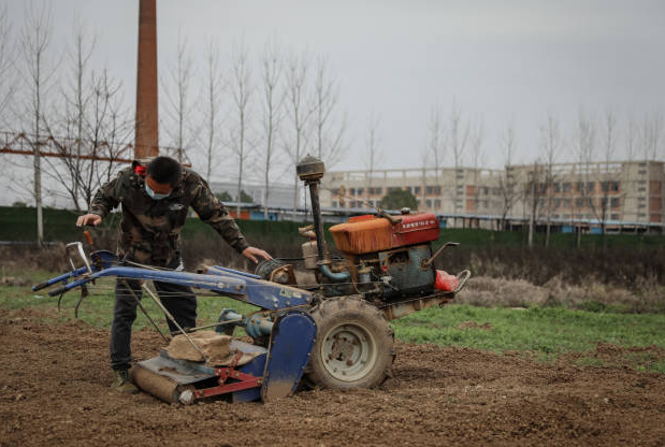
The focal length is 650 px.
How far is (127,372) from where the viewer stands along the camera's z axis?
5.25 metres

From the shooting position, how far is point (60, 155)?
15.7 meters

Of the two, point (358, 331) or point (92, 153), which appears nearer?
point (358, 331)

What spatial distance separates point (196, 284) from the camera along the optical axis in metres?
4.74

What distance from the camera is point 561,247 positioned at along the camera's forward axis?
67.2 ft

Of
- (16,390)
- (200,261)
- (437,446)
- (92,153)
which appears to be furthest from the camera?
(200,261)

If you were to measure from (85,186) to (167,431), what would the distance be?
1194cm

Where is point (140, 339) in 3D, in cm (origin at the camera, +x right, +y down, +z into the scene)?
(-230, 138, 774)

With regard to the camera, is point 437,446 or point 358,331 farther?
point 358,331

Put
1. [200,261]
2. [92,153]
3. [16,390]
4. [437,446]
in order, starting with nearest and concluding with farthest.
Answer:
[437,446]
[16,390]
[92,153]
[200,261]

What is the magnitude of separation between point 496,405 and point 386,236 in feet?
5.55

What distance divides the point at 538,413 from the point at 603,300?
1078 cm

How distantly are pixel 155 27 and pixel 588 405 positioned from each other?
27108 millimetres

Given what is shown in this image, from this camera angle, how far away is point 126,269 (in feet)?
14.9

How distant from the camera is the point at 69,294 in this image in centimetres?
1240

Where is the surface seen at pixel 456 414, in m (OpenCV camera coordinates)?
(0.85, 1.31, 4.44)

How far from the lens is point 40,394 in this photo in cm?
488

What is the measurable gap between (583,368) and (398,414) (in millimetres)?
3216

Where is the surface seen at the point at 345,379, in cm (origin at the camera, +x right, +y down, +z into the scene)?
(10, 123, 510)

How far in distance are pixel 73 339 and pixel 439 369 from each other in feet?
13.9

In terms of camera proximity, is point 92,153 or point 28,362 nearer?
point 28,362

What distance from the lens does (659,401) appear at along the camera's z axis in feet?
16.5

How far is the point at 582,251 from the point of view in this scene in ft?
61.8
